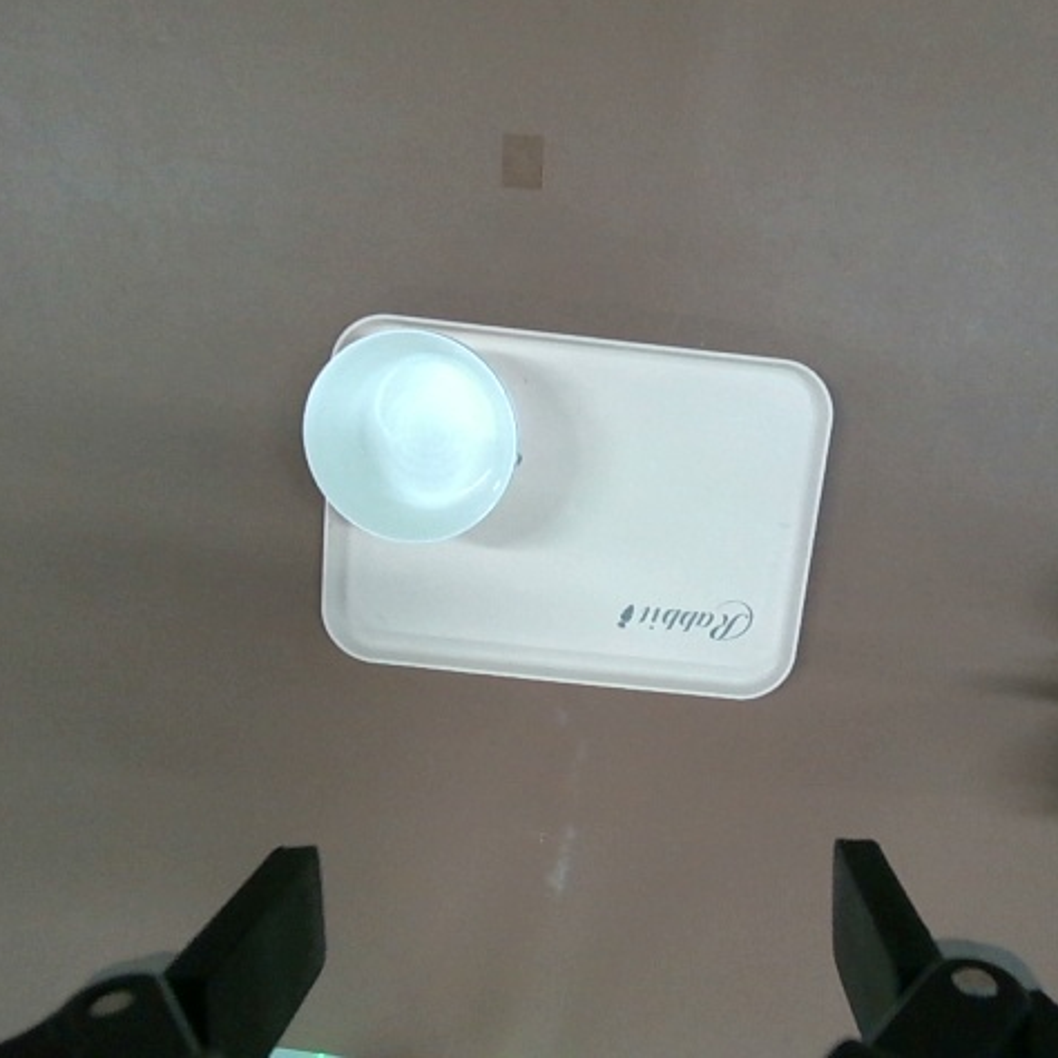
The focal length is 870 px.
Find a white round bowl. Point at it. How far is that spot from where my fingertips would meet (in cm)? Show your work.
Where the fingertips would meet: pixel (582, 859), depth ≈ 16.4 cm
White round bowl: pixel (409, 420), depth ≈ 52.2 cm
Forward = object depth − fingertip depth = 52.2 − 16.4 = 35.8 cm
Right of the fingertips ≈ -12.7 cm
Down from the fingertips ≈ -12.9 cm
Distance = √(forward² + right² + down²) = √(35.8² + (-12.7)² + (-12.9)²) = 40.1 cm
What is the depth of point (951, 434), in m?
0.544
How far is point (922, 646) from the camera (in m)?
0.574
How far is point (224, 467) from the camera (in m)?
0.543
